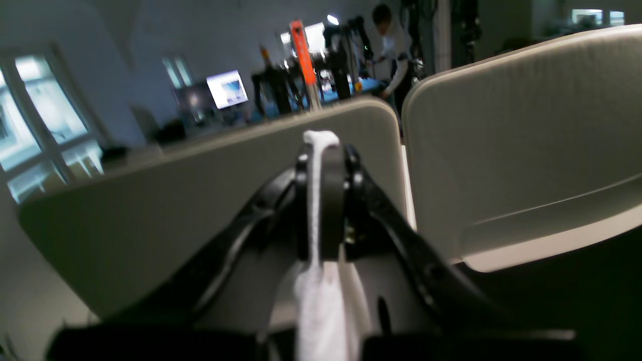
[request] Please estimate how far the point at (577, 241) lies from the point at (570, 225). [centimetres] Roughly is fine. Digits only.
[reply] 4
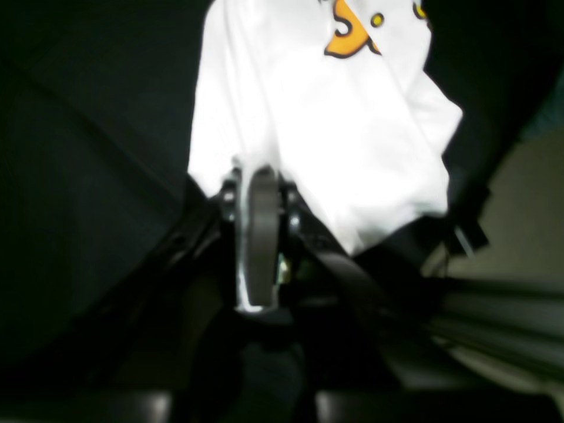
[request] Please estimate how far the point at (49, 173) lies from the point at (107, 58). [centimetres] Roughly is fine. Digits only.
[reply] 12
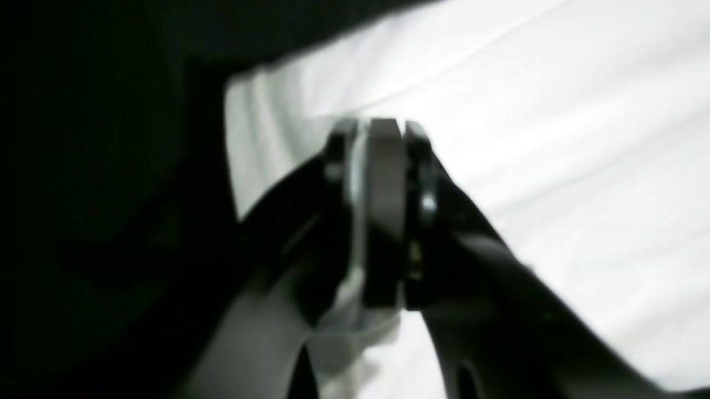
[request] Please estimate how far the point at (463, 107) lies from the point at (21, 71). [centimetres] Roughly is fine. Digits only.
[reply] 17
